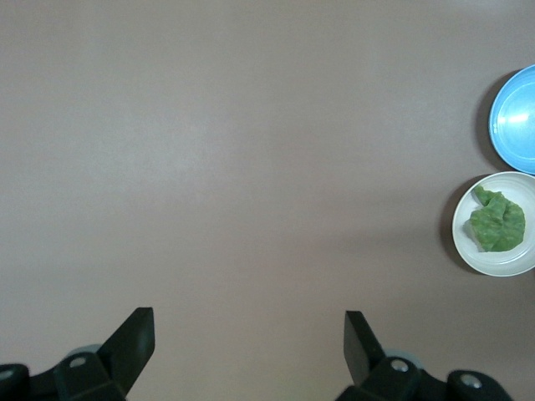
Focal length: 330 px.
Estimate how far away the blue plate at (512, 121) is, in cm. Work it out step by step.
True size ≈ 15.9 cm
Opposite edges: (512, 77), (512, 166)
Apparent size = 166 − 77 = 89 px
Distance = focal length × true size / apparent size = 330 × 15.9 / 89 = 59.0 cm
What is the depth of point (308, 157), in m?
0.615
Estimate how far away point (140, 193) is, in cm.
63.0
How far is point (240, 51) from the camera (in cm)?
59.5
